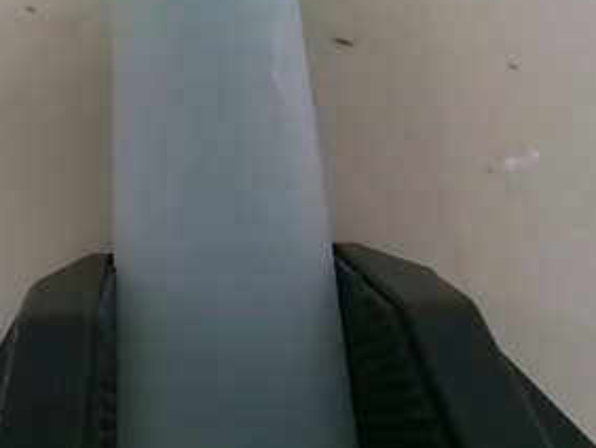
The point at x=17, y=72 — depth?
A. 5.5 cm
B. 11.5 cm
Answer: B
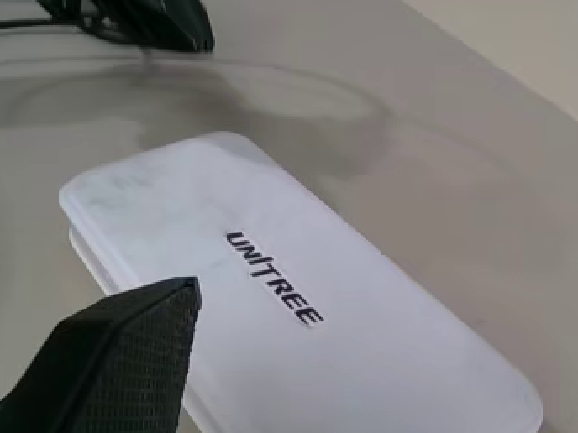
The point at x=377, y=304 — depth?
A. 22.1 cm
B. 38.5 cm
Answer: A
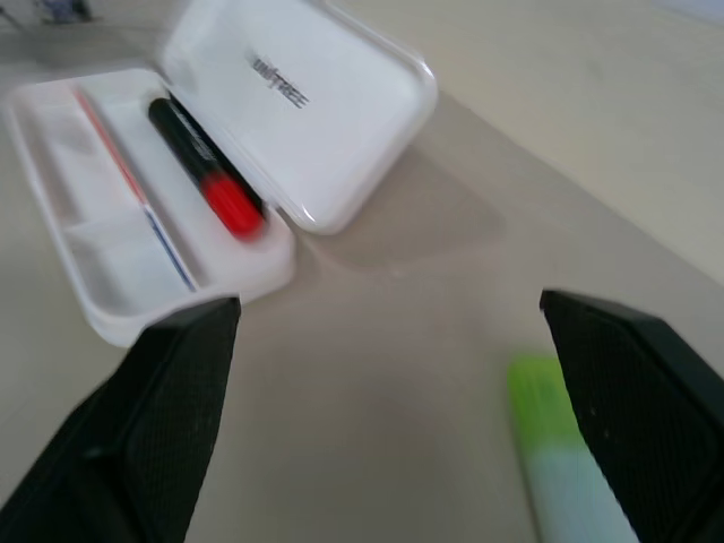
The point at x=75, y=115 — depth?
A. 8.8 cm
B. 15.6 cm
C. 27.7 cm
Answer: C
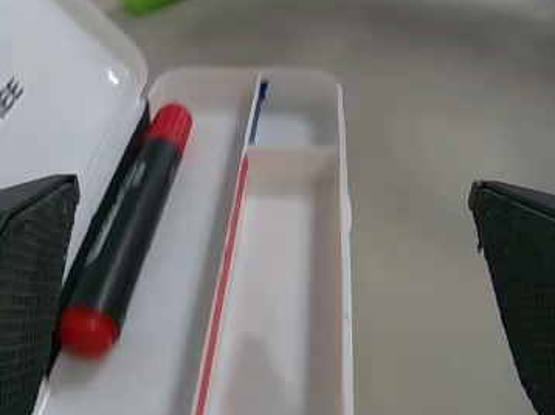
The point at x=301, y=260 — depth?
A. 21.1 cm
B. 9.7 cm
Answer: A
